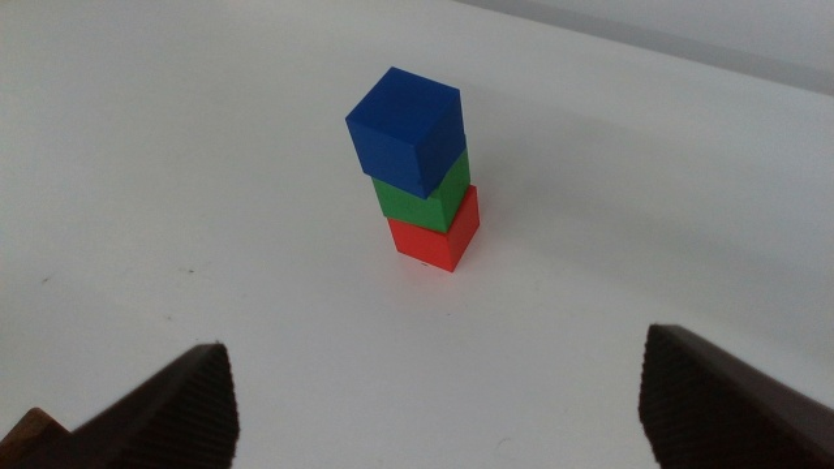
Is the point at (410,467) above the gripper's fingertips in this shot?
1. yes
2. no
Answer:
2
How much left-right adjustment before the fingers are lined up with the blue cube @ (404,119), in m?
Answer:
left: 0.014 metres
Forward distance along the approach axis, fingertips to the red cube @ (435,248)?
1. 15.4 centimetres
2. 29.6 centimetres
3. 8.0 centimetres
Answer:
2
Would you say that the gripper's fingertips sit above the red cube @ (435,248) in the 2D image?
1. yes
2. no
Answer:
2
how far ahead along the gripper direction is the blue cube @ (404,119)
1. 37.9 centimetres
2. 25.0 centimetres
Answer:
2
